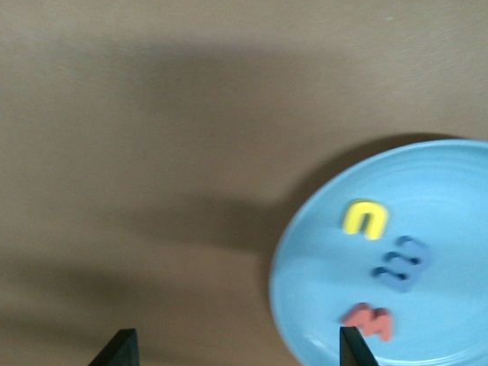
aim check on the blue letter located at (x=402, y=263), tolerance 5.1 centimetres
No.
For alignment with the red letter located at (x=370, y=320), would you move the gripper left or right?
Right.
The blue plate located at (x=473, y=197): how do the jaws need to move on all three axes to get there?
Right 14.1 centimetres, up 6.1 centimetres and forward 5.2 centimetres.
